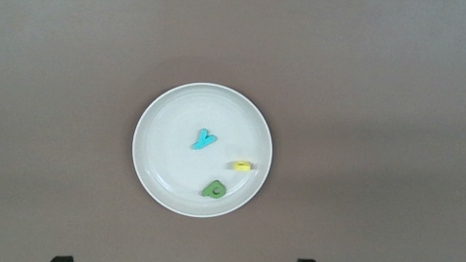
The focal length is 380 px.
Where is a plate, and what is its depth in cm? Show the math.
Location: (201, 128)
Edges: (132, 149), (271, 149)
Span in pixels = 271 − 132 = 139 px
True span ≈ 19.8 cm
Depth = focal length × true span / span in pixels = 380 × 19.8 / 139 = 54.1 cm
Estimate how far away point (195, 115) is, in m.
0.542
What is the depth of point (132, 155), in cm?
56.2
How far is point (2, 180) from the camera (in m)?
0.570
